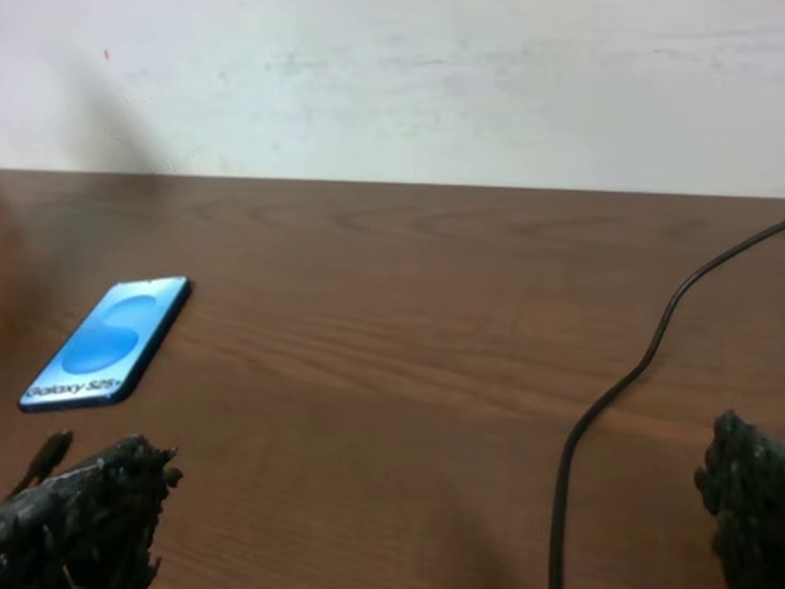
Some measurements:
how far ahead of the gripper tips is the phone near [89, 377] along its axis approximately 0.246 metres
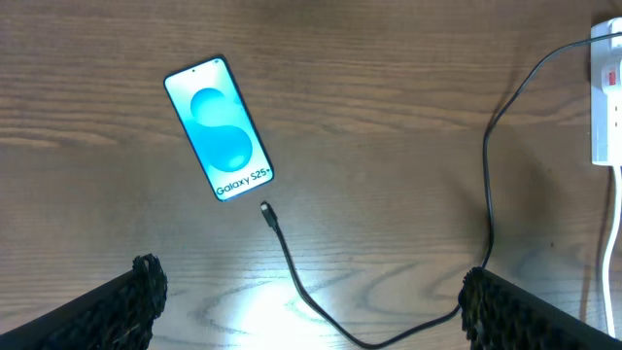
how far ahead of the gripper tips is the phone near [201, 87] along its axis approximately 0.296 metres
